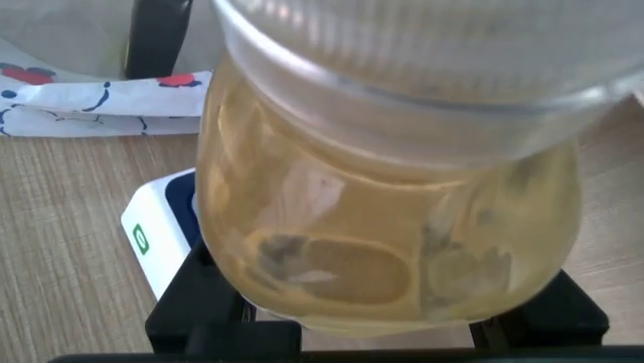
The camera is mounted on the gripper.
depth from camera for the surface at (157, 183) Roughly 18.6 cm.
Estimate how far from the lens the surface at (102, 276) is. About 19.6 cm from the camera.
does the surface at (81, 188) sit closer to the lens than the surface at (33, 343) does No.
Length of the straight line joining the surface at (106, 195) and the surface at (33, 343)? Looks like 9.0 cm.
